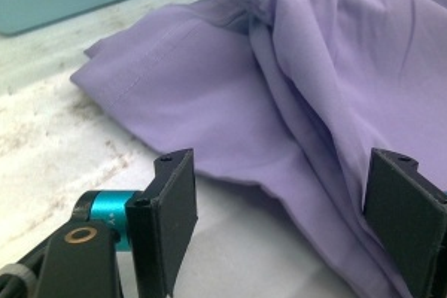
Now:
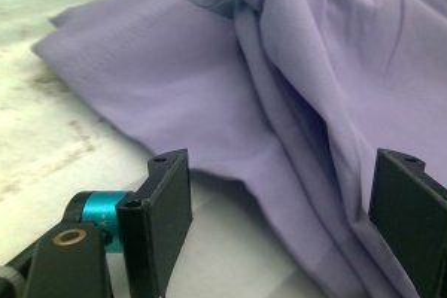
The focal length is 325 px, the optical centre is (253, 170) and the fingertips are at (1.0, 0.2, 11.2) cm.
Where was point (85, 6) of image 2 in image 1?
[114, 36]
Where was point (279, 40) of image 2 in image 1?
[289, 55]
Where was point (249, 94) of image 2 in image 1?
[268, 105]
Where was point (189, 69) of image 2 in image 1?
[211, 85]
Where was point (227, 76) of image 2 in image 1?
[246, 89]
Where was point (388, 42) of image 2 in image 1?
[401, 44]
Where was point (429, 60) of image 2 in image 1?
[444, 56]
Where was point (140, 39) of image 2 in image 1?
[165, 61]
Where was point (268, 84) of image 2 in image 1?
[285, 94]
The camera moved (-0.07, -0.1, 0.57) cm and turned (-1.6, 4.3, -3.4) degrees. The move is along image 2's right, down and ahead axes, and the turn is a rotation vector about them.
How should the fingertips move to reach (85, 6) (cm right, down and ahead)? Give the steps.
In image 1: (114, 36)
Lens distortion: small
Corrected for the turn = (114, 36) rotated by (1.6, -4.3, 3.4) degrees = (91, 11)
Shift in x = 91 − 85 = 6 px, too small to triangulate
Depth by eye ≈ 12.0 cm
Right of the camera = (x − centre x) × depth / focal length = (85 − 253) × 12.0 / 325 = -6.2 cm
Down from the camera = (y − centre y) × depth / focal length = (6 − 170) × 12.0 / 325 = -6.1 cm
Offset = (right, down, depth) − fingertips = (-6.2, -6.1, 12.0) − (1.0, 0.2, 11.2) = (-7.2, -6.3, 0.8) cm
Between the fingers? no
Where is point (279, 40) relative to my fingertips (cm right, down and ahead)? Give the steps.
In image 1: (289, 55)
Lens distortion: small
Corrected for the turn = (289, 55) rotated by (1.6, -4.3, 3.4) degrees = (272, 47)
Shift in x = 272 − 279 = -7 px, too small to triangulate
Depth by eye ≈ 10.3 cm
Right of the camera = (x − centre x) × depth / focal length = (279 − 253) × 10.3 / 325 = 0.8 cm
Down from the camera = (y − centre y) × depth / focal length = (40 − 170) × 10.3 / 325 = -4.1 cm
Offset = (right, down, depth) − fingertips = (0.8, -4.1, 10.3) − (1.0, 0.2, 11.2) = (-0.2, -4.3, -0.9) cm
Between the fingers? no
